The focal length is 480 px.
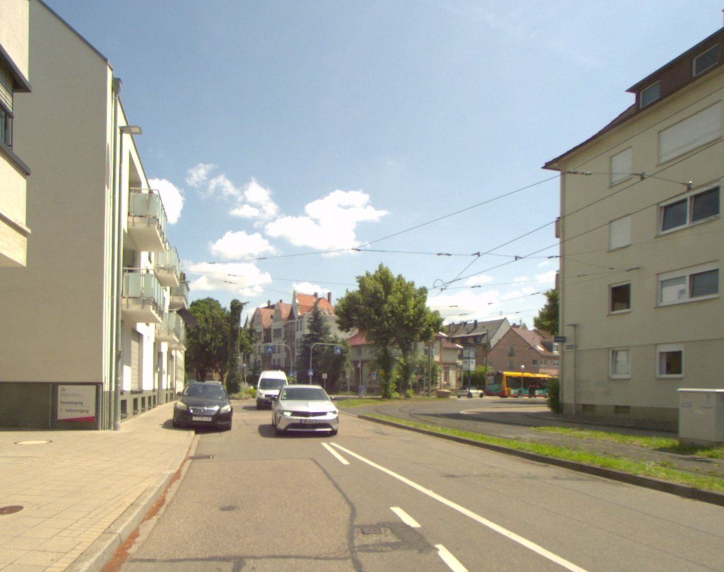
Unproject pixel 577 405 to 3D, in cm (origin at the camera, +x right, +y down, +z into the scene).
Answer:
(1052, 615, 2518)

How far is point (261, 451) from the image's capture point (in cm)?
1058

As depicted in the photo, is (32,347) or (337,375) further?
(337,375)

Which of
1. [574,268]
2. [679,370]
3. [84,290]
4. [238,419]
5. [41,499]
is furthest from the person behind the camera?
[574,268]

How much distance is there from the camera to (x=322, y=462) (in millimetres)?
7744

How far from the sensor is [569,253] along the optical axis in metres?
27.4

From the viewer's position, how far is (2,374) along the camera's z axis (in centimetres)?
1291

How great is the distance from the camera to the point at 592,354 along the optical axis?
25.1 m

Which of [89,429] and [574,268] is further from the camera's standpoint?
[574,268]

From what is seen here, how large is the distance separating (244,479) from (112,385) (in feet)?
24.3

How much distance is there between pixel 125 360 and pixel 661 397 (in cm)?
2163

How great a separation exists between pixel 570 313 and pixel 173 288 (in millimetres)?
21054

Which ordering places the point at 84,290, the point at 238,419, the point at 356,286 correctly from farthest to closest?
the point at 356,286 > the point at 238,419 > the point at 84,290

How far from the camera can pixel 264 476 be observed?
299 inches

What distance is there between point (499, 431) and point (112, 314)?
10935 mm

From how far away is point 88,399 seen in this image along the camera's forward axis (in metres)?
11.8

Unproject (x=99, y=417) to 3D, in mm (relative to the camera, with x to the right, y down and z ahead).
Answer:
(-7301, 3529, 11752)

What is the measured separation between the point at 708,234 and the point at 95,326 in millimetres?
22338

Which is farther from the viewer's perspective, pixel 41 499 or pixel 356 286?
pixel 356 286

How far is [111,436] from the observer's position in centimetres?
1148

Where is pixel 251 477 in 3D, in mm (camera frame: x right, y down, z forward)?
(-1910, 3230, 7448)

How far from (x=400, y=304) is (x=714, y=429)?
3007 centimetres

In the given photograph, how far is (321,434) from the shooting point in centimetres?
1159
